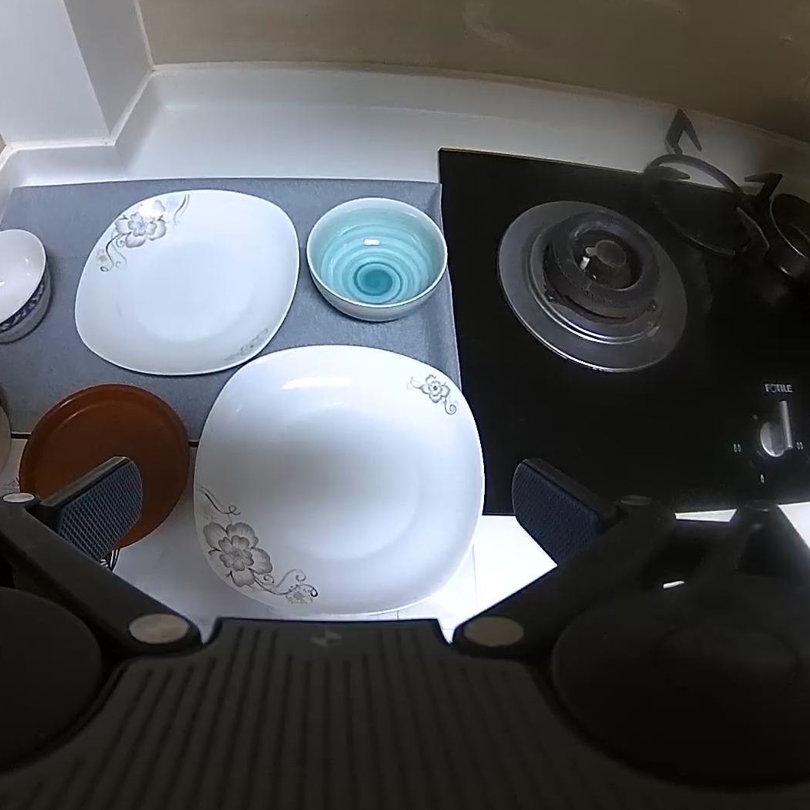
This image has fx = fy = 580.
pixel of the brown round plate = (100, 436)
blue-striped bowl (x, y) = (377, 259)
sensor-to-white floral square plate at (189, 282) distance = 52.6 cm
range to the black gas hob at (653, 313) = 48.5 cm
